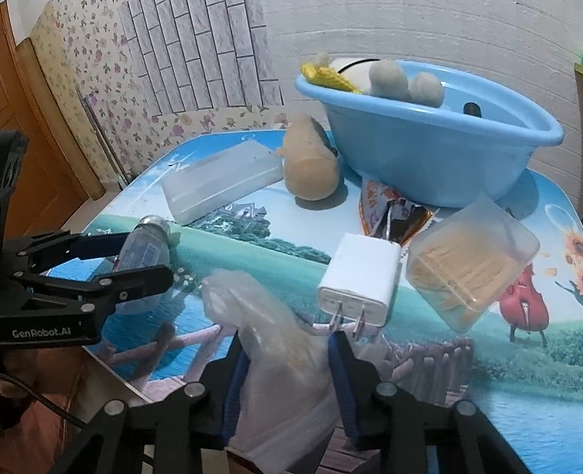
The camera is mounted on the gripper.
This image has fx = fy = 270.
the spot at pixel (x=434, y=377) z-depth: 11.2 cm
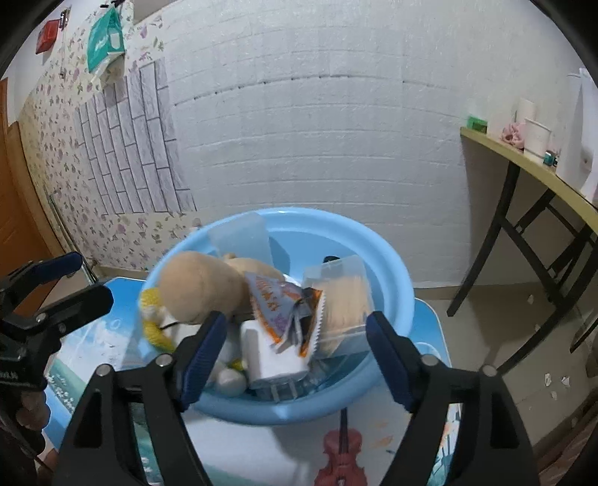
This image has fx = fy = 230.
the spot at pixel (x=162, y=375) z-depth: 6.1 cm
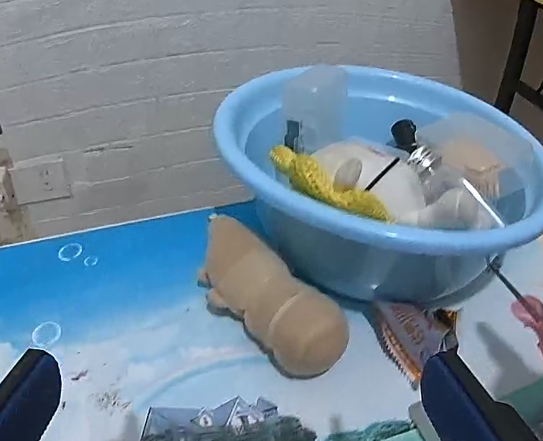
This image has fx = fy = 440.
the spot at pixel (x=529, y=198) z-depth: 27.3 cm
